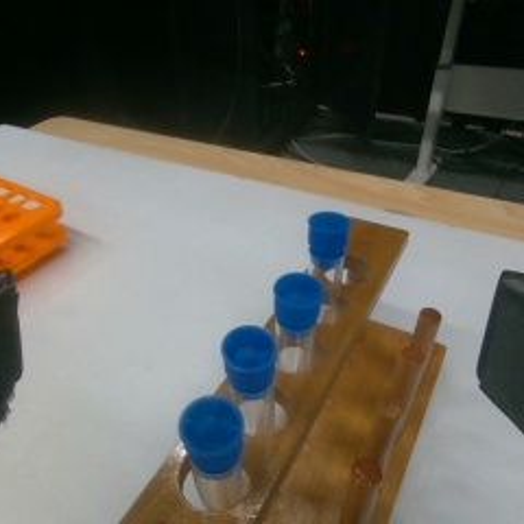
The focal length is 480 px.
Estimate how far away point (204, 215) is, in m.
0.437
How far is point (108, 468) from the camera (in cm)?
24.6
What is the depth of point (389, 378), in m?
0.257
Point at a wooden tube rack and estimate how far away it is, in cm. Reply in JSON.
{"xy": [324, 468], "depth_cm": 22.0}
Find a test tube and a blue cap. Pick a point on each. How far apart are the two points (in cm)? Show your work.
Test tube: at (249, 346), depth ≈ 14.2 cm
Blue cap: at (212, 424), depth ≈ 12.4 cm
Gap across the image ≈ 2.1 cm
Depth gap = 14.2 − 12.4 = 1.8 cm
Straight-line distance = √(gap across the image² + depth gap²) = √(2.1² + 1.8²) = 2.8 cm
